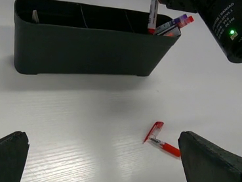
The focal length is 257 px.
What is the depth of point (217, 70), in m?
0.55
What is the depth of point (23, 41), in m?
0.32
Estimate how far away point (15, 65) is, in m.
0.37
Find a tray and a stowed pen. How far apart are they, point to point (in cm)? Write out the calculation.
Tray: at (84, 48), depth ≈ 35.6 cm
Stowed pen: at (177, 23), depth ≈ 39.6 cm
Difference in the image plane ≈ 14.8 cm
Depth difference = 39.6 - 35.6 = 4.0 cm
Straight-line distance = sqrt(difference in the image plane^2 + depth difference^2) = sqrt(14.8^2 + 4.0^2) = 15.3 cm
